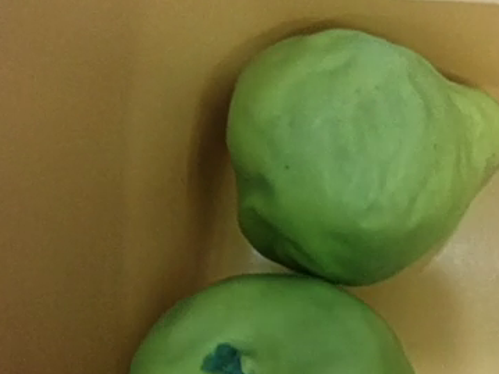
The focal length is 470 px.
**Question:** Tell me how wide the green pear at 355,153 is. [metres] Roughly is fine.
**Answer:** 0.06m

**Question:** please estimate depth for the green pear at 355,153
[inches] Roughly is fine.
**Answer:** 4in

